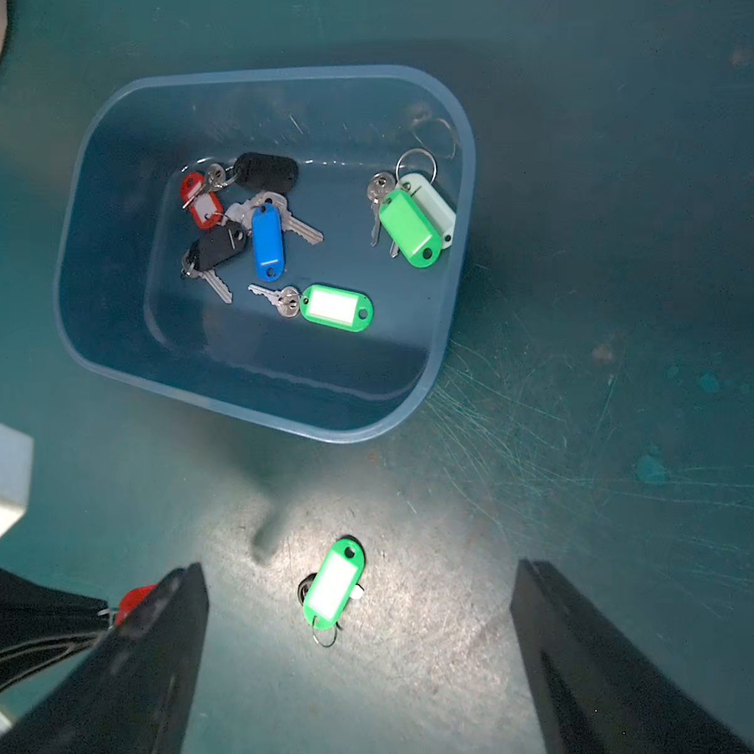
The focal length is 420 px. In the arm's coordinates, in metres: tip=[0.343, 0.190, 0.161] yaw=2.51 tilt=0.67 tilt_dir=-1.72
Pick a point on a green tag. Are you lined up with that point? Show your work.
Green tag: at (340, 572)
Spot straight below the gripper: (453, 495)
Offset right in the picture ≈ -0.064 m
Offset up in the picture ≈ -0.044 m
Picture right, in the arm's axes = (cos(yaw), sin(yaw)) = (cos(2.51), sin(2.51)) = (-0.807, 0.590)
Picture up, in the arm's axes = (-sin(yaw), cos(yaw)) = (-0.590, -0.807)
Move = offset right × picture right + offset up × picture up = -0.064 × (-0.807, 0.590) + (-0.044) × (-0.590, -0.807) = (0.078, -0.002) m
New position = tip + move = (0.343, 0.190) + (0.078, -0.002) = (0.421, 0.188) m
Distance to move = √(0.078² + (-0.002)²) = 0.078 m
Lined up (within 0.02 m)? 0.078 ≥ 0.02, so no
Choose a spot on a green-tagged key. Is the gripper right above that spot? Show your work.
Green-tagged key: at (332, 307)
Spot straight below the gripper: (453, 495)
Offset right in the picture ≈ -0.070 m
Offset up in the picture ≈ 0.102 m
Picture right, in the arm's axes = (cos(yaw), sin(yaw)) = (cos(2.51), sin(2.51)) = (-0.807, 0.590)
Picture up, in the arm's axes = (-sin(yaw), cos(yaw)) = (-0.590, -0.807)
Move = offset right × picture right + offset up × picture up = -0.070 × (-0.807, 0.590) + 0.102 × (-0.590, -0.807) = (-0.004, -0.124) m
New position = tip + move = (0.343, 0.190) + (-0.004, -0.124) = (0.339, 0.066) m
Distance to move = √((-0.004)² + (-0.124)²) = 0.124 m
Lined up (within 0.02 m)? 0.124 ≥ 0.02, so no
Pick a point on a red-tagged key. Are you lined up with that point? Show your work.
Red-tagged key: at (207, 210)
Spot straight below the gripper: (453, 495)
Offset right in the picture ≈ -0.167 m
Offset up in the picture ≈ 0.176 m
Picture right, in the arm's axes = (cos(yaw), sin(yaw)) = (cos(2.51), sin(2.51)) = (-0.807, 0.590)
Picture up, in the arm's axes = (-sin(yaw), cos(yaw)) = (-0.590, -0.807)
Move = offset right × picture right + offset up × picture up = -0.167 × (-0.807, 0.590) + 0.176 × (-0.590, -0.807) = (0.031, -0.241) m
New position = tip + move = (0.343, 0.190) + (0.031, -0.241) = (0.374, -0.051) m
Distance to move = √(0.031² + (-0.241)²) = 0.243 m
Lined up (within 0.02 m)? 0.243 ≥ 0.02, so no
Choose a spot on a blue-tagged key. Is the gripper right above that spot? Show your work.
Blue-tagged key: at (265, 226)
Spot straight below the gripper: (453, 495)
Offset right in the picture ≈ -0.118 m
Offset up in the picture ≈ 0.158 m
Picture right, in the arm's axes = (cos(yaw), sin(yaw)) = (cos(2.51), sin(2.51)) = (-0.807, 0.590)
Picture up, in the arm's axes = (-sin(yaw), cos(yaw)) = (-0.590, -0.807)
Move = offset right × picture right + offset up × picture up = -0.118 × (-0.807, 0.590) + 0.158 × (-0.590, -0.807) = (0.002, -0.197) m
New position = tip + move = (0.343, 0.190) + (0.002, -0.197) = (0.345, -0.007) m
Distance to move = √(0.002² + (-0.197)²) = 0.197 m
Lined up (within 0.02 m)? 0.197 ≥ 0.02, so no
